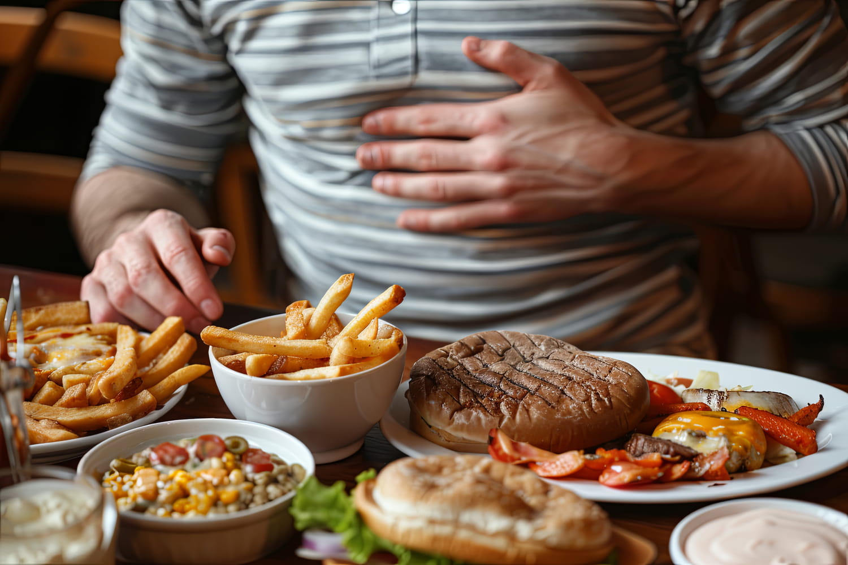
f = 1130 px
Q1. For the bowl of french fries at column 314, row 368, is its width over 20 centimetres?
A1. no

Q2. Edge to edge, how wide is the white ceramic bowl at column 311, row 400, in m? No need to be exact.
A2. 0.10 metres

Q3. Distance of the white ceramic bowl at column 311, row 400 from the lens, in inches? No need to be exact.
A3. 26 inches

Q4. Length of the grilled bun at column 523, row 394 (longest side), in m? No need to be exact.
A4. 0.15 metres

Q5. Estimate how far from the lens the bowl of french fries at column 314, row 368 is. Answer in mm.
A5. 668 millimetres

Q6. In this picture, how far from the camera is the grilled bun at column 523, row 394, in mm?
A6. 690 millimetres

